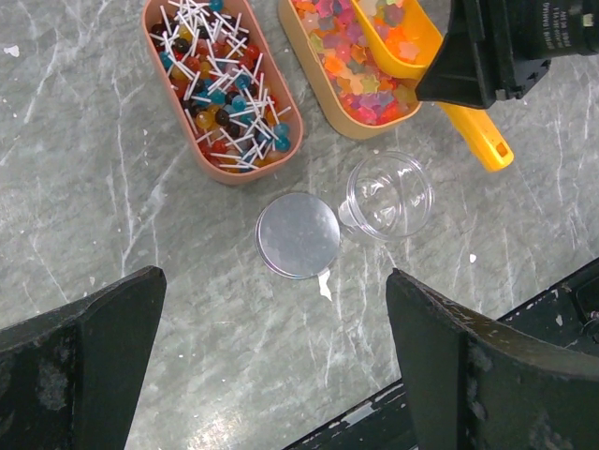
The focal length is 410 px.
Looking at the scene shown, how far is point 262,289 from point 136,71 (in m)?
0.243

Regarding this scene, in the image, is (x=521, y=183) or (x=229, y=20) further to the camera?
(x=521, y=183)

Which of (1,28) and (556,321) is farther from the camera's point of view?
(556,321)

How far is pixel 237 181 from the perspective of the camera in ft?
1.218

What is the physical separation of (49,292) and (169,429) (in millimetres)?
157

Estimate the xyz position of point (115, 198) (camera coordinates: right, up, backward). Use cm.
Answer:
(-16.8, 2.4, -36.4)

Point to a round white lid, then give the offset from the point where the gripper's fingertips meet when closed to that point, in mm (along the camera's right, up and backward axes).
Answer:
(298, 234), offset (8, 9, -250)

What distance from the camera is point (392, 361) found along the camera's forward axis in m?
0.411

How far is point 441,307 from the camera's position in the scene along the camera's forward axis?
0.335 ft

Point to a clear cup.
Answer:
(388, 195)

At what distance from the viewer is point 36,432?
0.242ft

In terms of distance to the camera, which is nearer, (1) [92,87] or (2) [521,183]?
(1) [92,87]

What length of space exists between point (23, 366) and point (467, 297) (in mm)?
446

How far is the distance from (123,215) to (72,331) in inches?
11.84

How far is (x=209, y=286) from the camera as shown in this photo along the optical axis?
37.4cm

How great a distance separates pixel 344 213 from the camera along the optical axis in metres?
0.421

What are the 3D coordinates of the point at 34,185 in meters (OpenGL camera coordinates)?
(-0.234, 0.035, -0.348)

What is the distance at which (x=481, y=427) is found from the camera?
3.00 inches

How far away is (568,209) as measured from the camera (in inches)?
19.80
